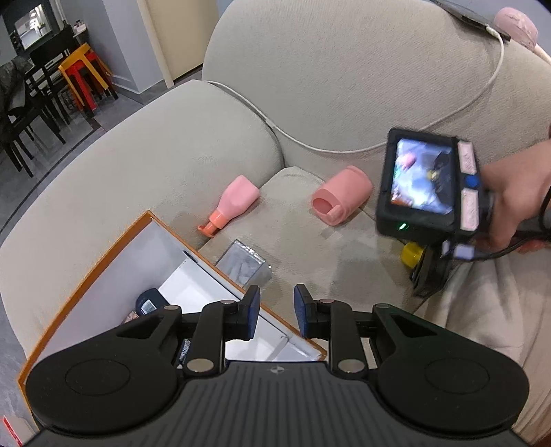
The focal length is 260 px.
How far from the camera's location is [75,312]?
21.0 centimetres

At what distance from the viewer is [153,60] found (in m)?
1.42

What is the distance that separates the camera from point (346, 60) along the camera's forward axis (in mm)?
248

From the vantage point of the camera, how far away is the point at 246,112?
0.41 m

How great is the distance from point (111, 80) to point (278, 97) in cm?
239.4

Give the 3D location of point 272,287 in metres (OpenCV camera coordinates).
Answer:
(-0.004, 0.059, 0.310)

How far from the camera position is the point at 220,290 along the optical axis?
11.09 inches

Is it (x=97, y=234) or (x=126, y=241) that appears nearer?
(x=126, y=241)

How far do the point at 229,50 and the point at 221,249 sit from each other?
347 millimetres

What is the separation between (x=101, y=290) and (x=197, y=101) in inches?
14.12

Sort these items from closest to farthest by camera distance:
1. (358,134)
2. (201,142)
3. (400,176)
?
(400,176)
(358,134)
(201,142)

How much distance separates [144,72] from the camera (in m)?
1.45

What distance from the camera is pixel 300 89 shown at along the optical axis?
316 millimetres

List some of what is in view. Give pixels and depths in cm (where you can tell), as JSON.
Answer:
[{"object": "clear plastic box", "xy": [242, 266]}, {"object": "phone", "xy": [472, 13]}, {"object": "white cable", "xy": [344, 152]}, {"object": "pink bottle", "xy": [232, 206], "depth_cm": 35.2}, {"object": "orange box", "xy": [86, 285], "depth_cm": 21.0}]

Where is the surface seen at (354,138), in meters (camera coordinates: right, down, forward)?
(0.098, -0.125, 0.297)

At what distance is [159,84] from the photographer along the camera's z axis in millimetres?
1595

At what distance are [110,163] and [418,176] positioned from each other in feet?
1.40

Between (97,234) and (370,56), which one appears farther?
(97,234)
